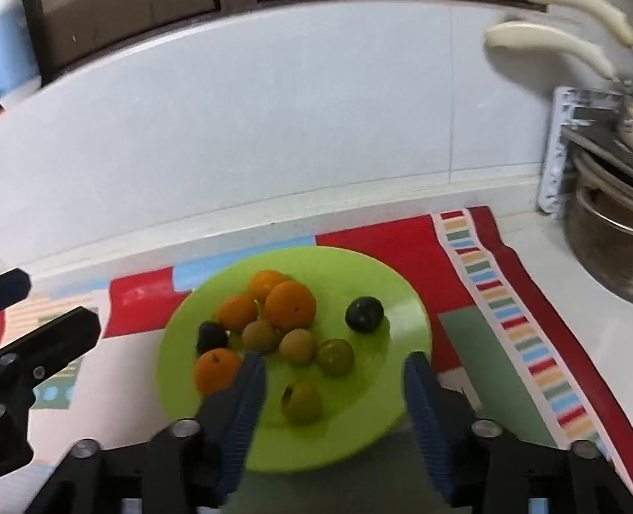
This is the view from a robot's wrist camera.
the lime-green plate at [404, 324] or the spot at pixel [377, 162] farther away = spot at pixel [377, 162]
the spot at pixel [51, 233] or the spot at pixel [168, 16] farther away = spot at pixel [51, 233]
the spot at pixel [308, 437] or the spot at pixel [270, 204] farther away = spot at pixel [270, 204]
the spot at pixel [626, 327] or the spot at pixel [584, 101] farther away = spot at pixel [584, 101]
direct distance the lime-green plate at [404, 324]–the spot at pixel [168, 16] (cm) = 37.7
